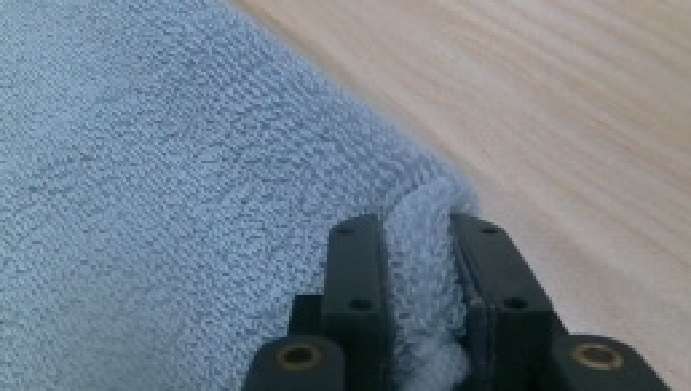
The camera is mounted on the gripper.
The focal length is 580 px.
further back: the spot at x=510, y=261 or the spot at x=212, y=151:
the spot at x=212, y=151
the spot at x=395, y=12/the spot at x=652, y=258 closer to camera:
the spot at x=652, y=258
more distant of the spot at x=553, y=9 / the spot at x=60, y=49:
the spot at x=60, y=49
